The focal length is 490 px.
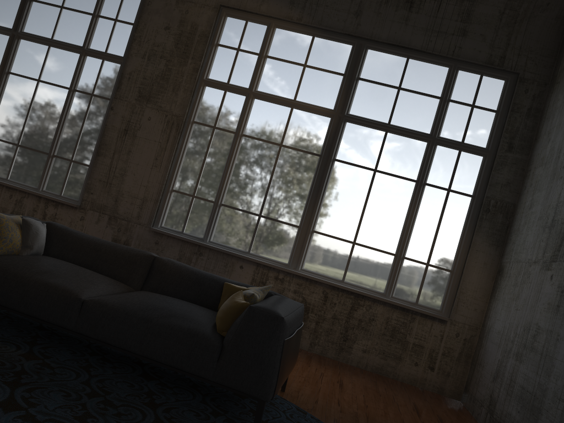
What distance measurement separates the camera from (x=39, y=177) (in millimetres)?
7325

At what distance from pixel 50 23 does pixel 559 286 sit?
7.72 metres

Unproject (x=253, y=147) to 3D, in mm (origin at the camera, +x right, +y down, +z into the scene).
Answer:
(-410, -1134, 6927)

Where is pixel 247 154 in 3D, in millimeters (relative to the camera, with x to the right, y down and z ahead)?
(-489, -1033, 6929)

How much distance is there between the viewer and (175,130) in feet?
23.0

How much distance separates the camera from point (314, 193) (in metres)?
6.73

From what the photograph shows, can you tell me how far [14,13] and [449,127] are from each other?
678 centimetres

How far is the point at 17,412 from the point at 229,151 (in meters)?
4.85

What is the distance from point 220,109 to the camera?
7.02 metres

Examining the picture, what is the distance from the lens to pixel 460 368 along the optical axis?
6.28 meters

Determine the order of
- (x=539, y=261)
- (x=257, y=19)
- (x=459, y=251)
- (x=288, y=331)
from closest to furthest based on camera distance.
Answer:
(x=288, y=331) → (x=539, y=261) → (x=459, y=251) → (x=257, y=19)

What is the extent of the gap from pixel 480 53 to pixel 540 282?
3.34 metres

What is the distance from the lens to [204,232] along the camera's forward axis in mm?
6929

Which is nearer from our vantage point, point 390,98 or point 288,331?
point 288,331

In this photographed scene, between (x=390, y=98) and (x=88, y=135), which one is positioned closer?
(x=390, y=98)

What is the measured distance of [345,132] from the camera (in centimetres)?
677

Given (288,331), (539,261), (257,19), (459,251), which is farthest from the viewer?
(257,19)

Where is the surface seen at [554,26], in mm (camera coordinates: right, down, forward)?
(3576, -2628, 6396)

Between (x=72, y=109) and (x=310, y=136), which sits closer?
(x=310, y=136)

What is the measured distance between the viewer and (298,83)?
6.91 m

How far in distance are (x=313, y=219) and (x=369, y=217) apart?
30.0 inches

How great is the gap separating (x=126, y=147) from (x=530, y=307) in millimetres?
5594

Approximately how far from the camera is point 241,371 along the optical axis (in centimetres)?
321
